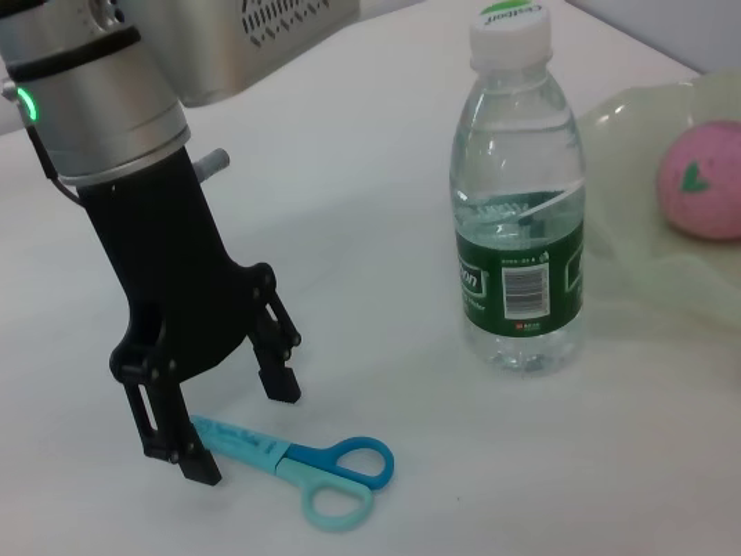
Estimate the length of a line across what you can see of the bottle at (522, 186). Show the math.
Actual size ≈ 5.8 cm
Endpoints: (449, 186), (584, 186)
Size in pixels = 584 − 449 = 135 px
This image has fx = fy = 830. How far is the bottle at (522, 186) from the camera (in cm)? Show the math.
Distance from the camera = focal length × actual size / size in pixels = 830 × 5.8 / 135 = 35.7 cm
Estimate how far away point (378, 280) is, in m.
0.524
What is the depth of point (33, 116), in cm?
32.2
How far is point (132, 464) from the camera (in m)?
0.444
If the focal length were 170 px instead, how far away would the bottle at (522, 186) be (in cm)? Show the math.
Distance from the camera = focal length × actual size / size in pixels = 170 × 5.8 / 135 = 7.3 cm
